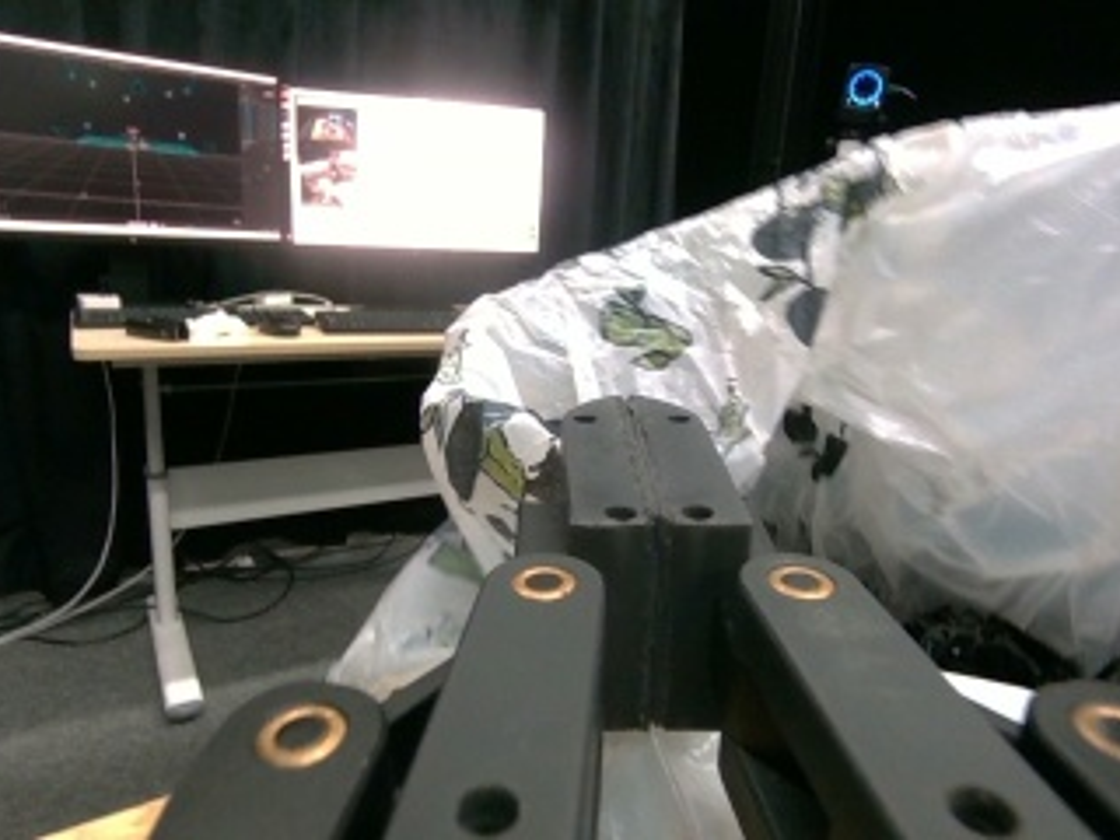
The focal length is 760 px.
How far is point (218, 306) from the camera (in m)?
1.623
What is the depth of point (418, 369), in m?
1.950
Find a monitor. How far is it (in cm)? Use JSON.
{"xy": [92, 141], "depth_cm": 143.0}
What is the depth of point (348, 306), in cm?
194.3
